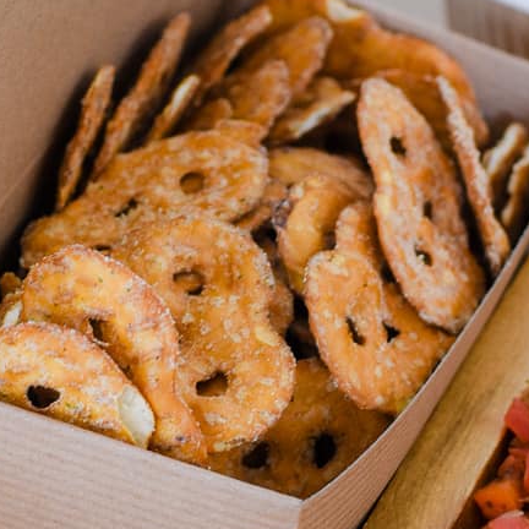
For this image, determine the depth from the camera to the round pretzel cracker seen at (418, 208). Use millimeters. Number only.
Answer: 409
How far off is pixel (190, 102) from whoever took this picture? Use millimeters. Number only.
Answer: 435
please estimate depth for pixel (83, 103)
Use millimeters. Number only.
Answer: 415
